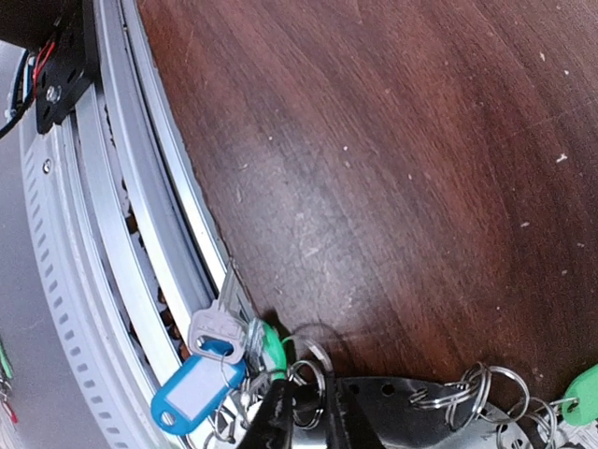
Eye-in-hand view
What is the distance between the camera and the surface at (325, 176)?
about 10 centimeters
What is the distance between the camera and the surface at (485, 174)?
about 8 centimeters
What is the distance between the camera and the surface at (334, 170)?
about 10 centimeters
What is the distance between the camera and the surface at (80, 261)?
about 15 centimeters
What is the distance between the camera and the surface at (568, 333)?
about 7 centimeters
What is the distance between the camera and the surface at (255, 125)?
about 11 centimeters
